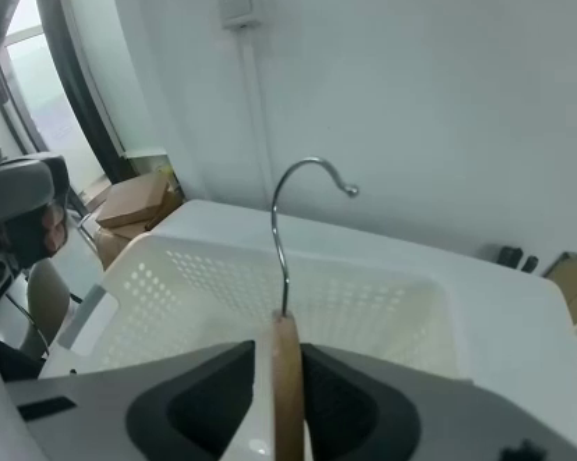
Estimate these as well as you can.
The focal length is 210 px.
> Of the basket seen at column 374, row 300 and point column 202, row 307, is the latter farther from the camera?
Yep
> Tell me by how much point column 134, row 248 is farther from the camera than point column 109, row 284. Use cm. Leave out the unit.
3.2
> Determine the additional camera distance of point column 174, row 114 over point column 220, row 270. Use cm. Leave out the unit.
30.7
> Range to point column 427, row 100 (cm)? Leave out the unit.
36.2
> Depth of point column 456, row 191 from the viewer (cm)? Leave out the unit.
46.6
